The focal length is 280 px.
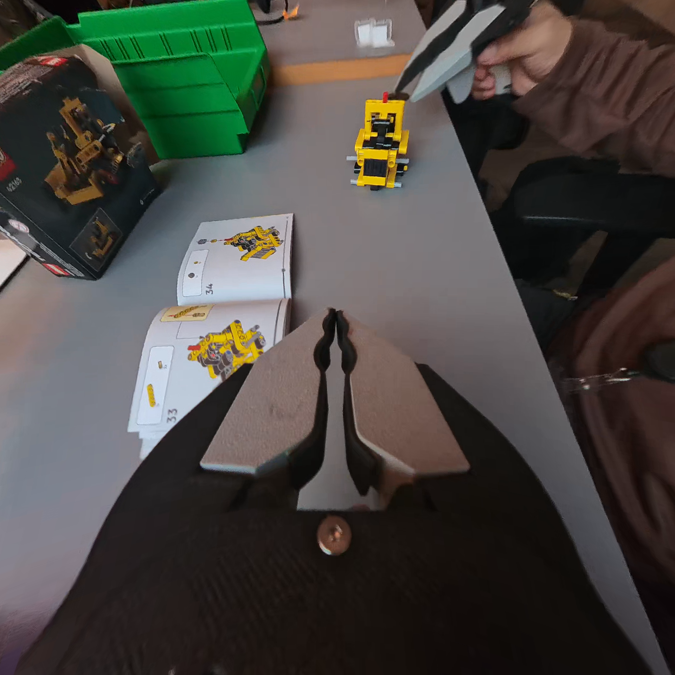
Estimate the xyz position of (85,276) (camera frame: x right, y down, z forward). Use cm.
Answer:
(-24.0, -5.8, 27.0)

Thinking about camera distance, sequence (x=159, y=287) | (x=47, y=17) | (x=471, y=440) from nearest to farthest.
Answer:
(x=471, y=440), (x=159, y=287), (x=47, y=17)

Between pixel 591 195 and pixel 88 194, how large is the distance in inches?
21.78

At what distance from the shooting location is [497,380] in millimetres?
199

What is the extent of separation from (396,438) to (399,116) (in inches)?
13.23

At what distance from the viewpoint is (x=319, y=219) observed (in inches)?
11.79

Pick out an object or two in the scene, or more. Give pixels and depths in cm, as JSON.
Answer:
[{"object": "booklet", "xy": [233, 263], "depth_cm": 25.8}]

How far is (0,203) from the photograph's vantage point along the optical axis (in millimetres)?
202

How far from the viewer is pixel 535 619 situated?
41 mm

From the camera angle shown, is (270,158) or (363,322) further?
(270,158)

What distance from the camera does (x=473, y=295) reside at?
23.7 centimetres

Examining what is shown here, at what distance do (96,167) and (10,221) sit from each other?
8.8 centimetres

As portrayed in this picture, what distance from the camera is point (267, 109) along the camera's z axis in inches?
17.21

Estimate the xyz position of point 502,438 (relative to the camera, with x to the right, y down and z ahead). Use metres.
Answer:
(0.041, 0.025, 0.071)

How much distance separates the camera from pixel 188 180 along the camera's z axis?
354mm

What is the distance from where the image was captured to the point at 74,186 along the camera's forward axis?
0.25 meters

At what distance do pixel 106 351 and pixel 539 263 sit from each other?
1.14 metres
